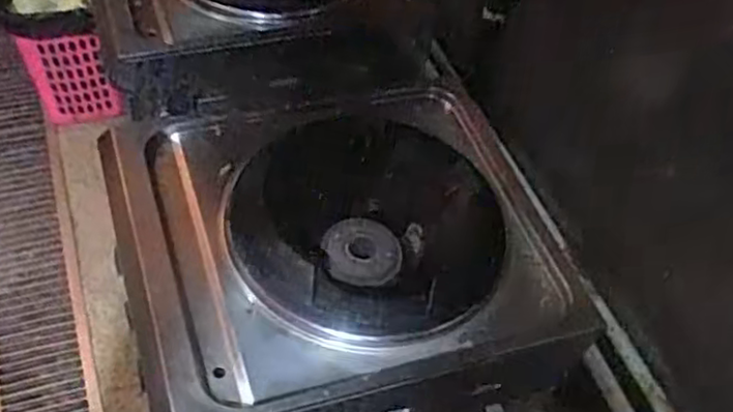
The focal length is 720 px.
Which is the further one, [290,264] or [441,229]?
[441,229]

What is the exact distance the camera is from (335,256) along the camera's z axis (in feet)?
3.527

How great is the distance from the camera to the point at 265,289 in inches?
35.97

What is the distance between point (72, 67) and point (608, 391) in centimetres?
135.0

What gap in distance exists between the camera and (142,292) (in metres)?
0.905

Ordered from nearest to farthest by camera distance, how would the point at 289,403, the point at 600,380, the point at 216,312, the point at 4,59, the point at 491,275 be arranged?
the point at 289,403
the point at 216,312
the point at 491,275
the point at 600,380
the point at 4,59

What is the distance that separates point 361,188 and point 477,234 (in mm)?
183

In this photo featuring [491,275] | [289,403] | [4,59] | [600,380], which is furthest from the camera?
[4,59]

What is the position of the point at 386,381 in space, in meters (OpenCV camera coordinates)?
(0.024, 0.215, 0.869)

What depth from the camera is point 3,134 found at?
1828mm

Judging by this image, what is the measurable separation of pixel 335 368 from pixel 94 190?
1.090m

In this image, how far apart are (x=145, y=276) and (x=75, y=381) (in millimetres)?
654

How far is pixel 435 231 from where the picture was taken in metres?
1.053

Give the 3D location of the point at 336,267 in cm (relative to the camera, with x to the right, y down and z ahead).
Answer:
(-4.6, 9.4, 107.7)

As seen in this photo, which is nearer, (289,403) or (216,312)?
(289,403)

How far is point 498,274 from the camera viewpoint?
1.002 m

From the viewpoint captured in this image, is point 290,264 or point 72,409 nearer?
point 290,264

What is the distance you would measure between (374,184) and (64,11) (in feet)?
3.183

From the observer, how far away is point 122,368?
1.442m

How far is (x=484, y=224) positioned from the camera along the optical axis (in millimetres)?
1034

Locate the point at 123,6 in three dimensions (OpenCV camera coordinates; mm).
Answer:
(-431, -350, 1285)

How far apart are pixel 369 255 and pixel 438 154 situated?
0.178m

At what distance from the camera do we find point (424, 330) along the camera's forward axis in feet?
2.934
